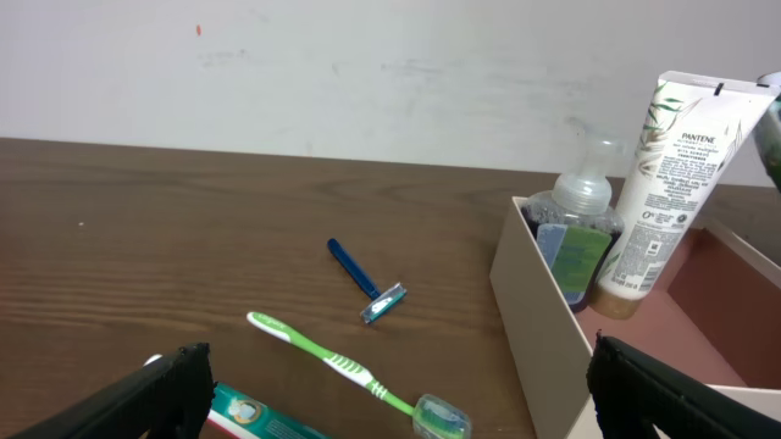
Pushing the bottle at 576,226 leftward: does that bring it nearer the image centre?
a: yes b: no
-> a
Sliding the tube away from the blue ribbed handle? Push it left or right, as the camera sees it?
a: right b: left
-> a
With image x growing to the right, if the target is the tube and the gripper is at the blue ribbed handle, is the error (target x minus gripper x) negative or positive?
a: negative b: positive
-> b
